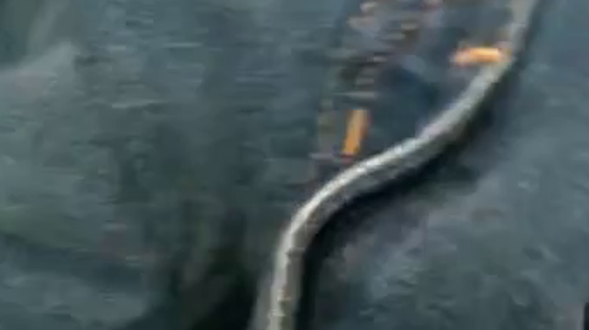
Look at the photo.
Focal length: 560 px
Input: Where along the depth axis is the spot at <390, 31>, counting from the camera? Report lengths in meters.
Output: 0.101
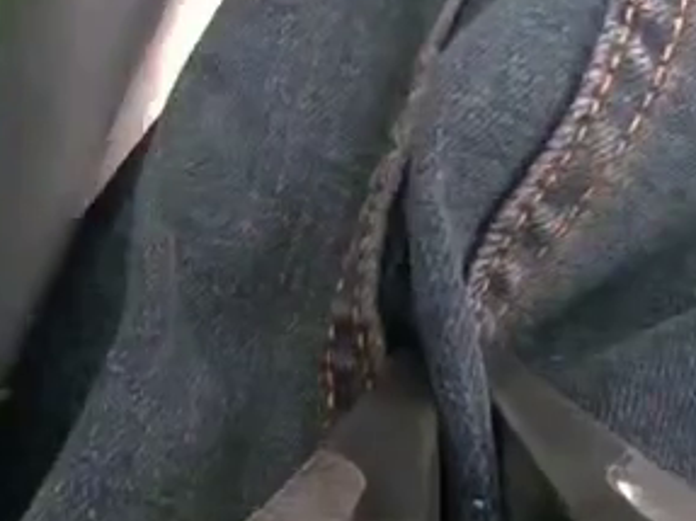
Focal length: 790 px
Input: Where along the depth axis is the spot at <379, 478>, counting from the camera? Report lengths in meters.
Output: 0.069
